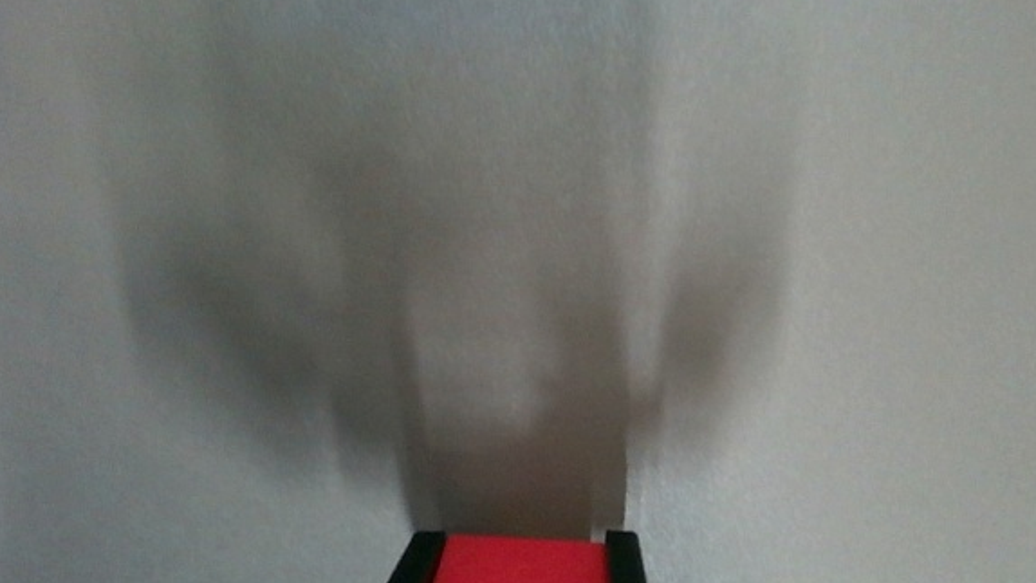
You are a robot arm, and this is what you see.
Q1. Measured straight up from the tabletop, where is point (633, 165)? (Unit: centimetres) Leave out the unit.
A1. 0.0

